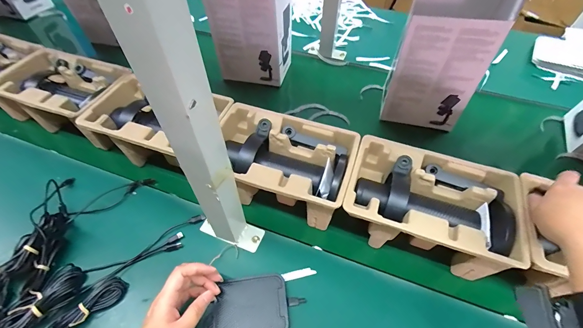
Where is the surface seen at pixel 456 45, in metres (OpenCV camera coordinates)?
(0.264, -0.190, 0.451)

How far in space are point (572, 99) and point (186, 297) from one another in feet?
2.878

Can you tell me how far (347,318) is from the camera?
0.415 meters

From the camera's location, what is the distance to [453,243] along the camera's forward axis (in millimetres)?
348

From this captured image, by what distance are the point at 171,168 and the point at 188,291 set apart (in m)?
0.271

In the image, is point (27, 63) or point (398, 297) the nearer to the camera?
point (398, 297)

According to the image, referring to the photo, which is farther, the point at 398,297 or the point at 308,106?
the point at 308,106

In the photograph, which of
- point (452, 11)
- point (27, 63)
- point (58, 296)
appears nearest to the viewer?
point (58, 296)

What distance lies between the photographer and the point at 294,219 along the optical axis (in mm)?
501

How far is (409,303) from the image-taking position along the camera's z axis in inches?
16.18

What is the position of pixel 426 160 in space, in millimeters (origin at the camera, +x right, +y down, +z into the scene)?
(205, -6, 428)

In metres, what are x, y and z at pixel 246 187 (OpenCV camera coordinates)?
(-0.072, 0.037, 0.455)

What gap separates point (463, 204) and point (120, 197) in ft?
1.823

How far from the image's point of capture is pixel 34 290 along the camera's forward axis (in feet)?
1.265

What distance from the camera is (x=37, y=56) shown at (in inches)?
23.56

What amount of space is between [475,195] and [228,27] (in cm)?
54.7

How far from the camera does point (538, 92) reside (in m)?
0.664

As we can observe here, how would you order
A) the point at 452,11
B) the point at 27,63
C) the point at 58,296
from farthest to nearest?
the point at 27,63 > the point at 452,11 > the point at 58,296

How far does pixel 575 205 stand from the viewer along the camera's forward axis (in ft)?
0.952

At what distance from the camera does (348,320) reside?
41.4 centimetres

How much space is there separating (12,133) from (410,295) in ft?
2.782

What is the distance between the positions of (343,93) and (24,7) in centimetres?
114.5

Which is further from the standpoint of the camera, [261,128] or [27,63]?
[27,63]
